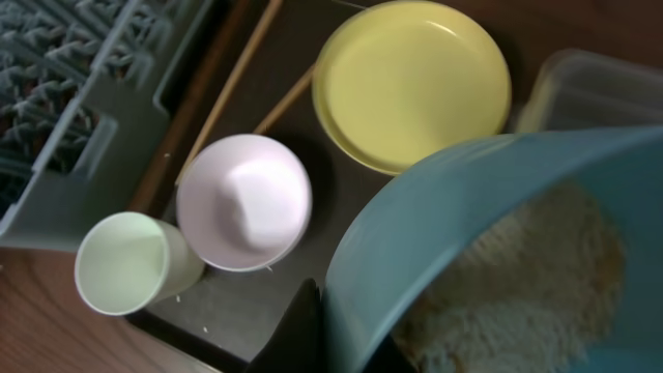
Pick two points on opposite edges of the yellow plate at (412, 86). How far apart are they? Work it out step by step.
Actual size ≈ 18.9 cm
Edge pixels: (318, 118), (495, 44)
Apparent size = √((495 - 318)² + (118 - 44)²) = 192 px
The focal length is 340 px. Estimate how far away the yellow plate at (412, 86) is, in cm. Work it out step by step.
Distance = focal length × actual size / apparent size = 340 × 18.9 / 192 = 33.5 cm
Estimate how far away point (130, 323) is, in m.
0.329
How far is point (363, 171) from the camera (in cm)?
33.3
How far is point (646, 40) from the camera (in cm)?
33.3
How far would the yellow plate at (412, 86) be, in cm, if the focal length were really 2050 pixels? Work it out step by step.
Distance = focal length × actual size / apparent size = 2050 × 18.9 / 192 = 201.8 cm
